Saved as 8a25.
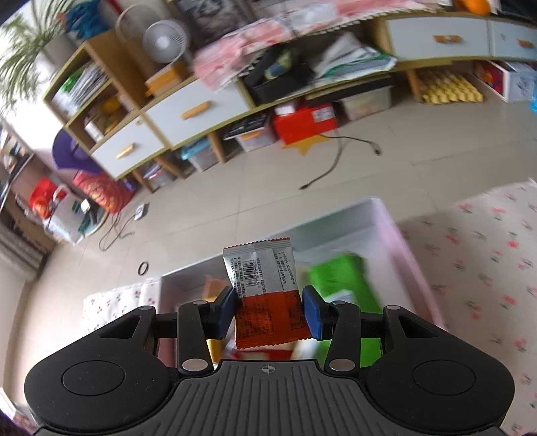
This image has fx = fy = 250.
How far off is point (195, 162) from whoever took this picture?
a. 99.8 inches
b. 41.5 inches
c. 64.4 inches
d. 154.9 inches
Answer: b
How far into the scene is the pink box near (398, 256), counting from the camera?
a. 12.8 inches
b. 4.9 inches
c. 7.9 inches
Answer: c
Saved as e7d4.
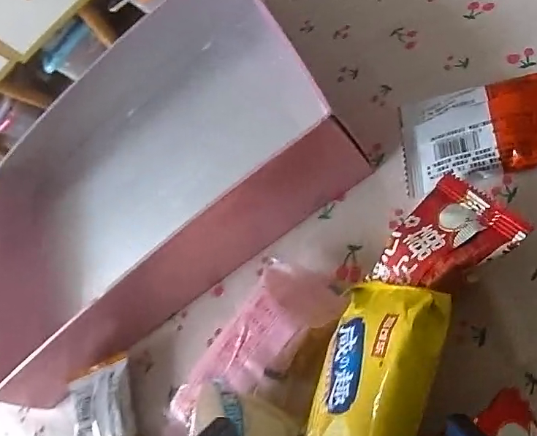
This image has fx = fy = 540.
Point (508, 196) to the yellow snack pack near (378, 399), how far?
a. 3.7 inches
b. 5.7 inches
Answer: a
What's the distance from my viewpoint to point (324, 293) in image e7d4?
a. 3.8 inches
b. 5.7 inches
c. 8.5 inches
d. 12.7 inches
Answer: c
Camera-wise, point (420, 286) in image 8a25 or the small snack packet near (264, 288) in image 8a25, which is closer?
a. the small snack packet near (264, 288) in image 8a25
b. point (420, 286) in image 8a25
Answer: a
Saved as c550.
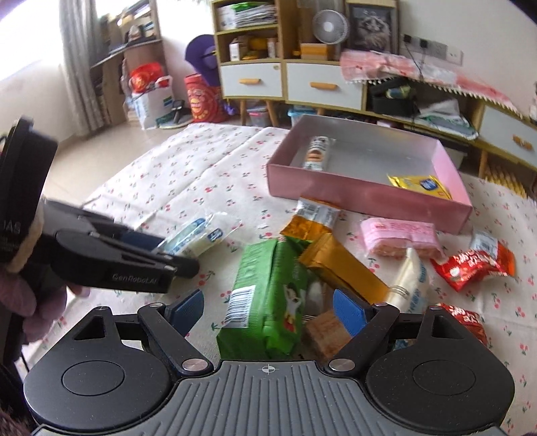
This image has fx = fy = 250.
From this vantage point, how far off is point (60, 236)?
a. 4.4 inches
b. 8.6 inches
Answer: a
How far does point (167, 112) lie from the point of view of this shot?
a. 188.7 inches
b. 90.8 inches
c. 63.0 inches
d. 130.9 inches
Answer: c
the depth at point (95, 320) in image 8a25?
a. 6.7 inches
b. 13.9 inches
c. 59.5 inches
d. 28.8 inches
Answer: b
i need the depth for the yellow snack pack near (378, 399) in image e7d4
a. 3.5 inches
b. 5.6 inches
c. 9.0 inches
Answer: b
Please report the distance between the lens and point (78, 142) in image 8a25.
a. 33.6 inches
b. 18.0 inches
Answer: a
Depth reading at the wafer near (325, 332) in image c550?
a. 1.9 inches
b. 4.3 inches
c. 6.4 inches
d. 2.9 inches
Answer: c
